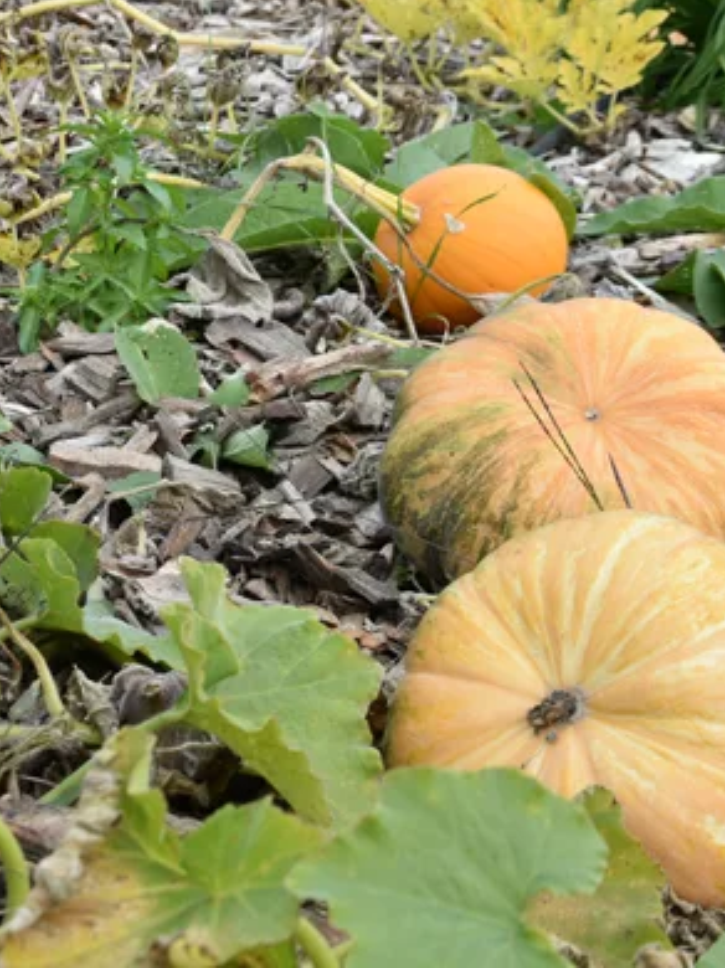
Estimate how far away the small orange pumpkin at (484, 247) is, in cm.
240.2
